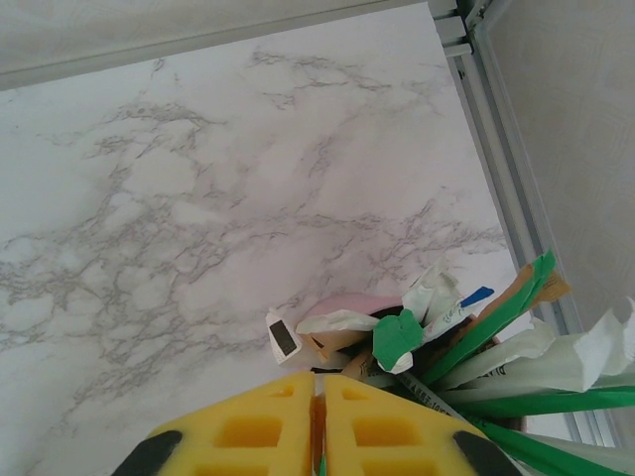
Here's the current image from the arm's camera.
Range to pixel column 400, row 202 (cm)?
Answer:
34 cm.
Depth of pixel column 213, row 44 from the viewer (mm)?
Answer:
347 mm.
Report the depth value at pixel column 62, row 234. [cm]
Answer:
31 cm.
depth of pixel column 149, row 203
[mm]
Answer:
322 mm.
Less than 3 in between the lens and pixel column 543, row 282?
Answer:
No.
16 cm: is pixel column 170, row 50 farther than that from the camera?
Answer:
Yes.
